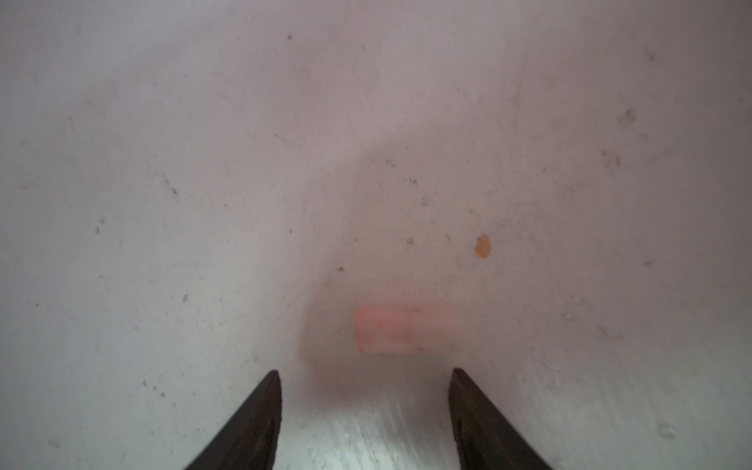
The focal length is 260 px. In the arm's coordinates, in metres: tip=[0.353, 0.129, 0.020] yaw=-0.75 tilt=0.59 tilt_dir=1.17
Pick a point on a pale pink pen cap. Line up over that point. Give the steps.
Pale pink pen cap: pixel (400, 329)
Spot straight below the gripper: (363, 371)
Gap right in the image ≈ 0.015 m
Gap up in the image ≈ 0.016 m
Image right, in the arm's axes = (cos(yaw), sin(yaw)) = (cos(-0.75), sin(-0.75)) = (0.732, -0.682)
Image up, in the arm's axes = (-sin(yaw), cos(yaw)) = (0.682, 0.732)
Move = gap right · image right + gap up · image up = 0.015 · (0.732, -0.682) + 0.016 · (0.682, 0.732) = (0.022, 0.001) m
New position = tip + move = (0.353, 0.129) + (0.022, 0.001) = (0.375, 0.130) m
Length of the move = √(0.022² + 0.001²) = 0.022 m
Lined up before moving (within 0.02 m)? 0.022 ≥ 0.02, so no
